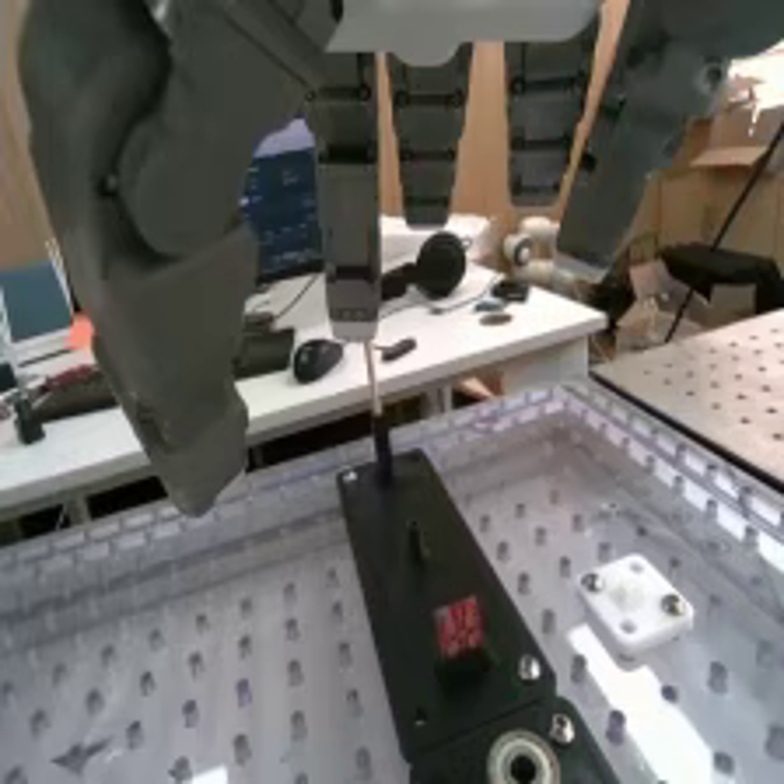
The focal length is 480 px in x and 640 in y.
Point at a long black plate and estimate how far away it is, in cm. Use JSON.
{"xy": [439, 579], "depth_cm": 26.1}
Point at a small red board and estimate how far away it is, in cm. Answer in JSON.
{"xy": [460, 624], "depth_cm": 21.3}
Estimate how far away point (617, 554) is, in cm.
26.6
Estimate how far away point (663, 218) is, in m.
3.13
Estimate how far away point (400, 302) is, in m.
1.06
